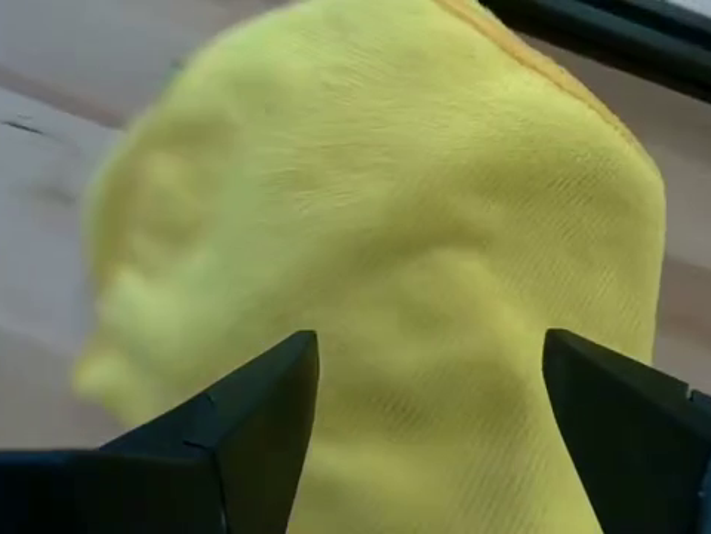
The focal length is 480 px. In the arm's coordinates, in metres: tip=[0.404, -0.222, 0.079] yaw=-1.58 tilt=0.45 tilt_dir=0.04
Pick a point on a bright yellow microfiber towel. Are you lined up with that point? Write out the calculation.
Bright yellow microfiber towel: at (375, 186)
Going straight down, the gripper lands at: (437, 347)
Offset right in the picture ≈ -0.014 m
Offset up in the picture ≈ 0.038 m
Picture right, in the arm's axes = (cos(yaw), sin(yaw)) = (cos(-1.58), sin(-1.58)) = (-0.009, -1.000)
Picture up, in the arm's axes = (-sin(yaw), cos(yaw)) = (1.000, -0.009)
Move = offset right * picture right + offset up * picture up = -0.014 * (-0.009, -1.000) + 0.038 * (1.000, -0.009) = (0.038, 0.014) m
Target = tip + move = (0.404, -0.222) + (0.038, 0.014) = (0.442, -0.208) m
Distance to move = sqrt(0.038^2 + 0.014^2) = 0.040 m
Lined up (within 0.02 m)? 0.040 >= 0.02, so no
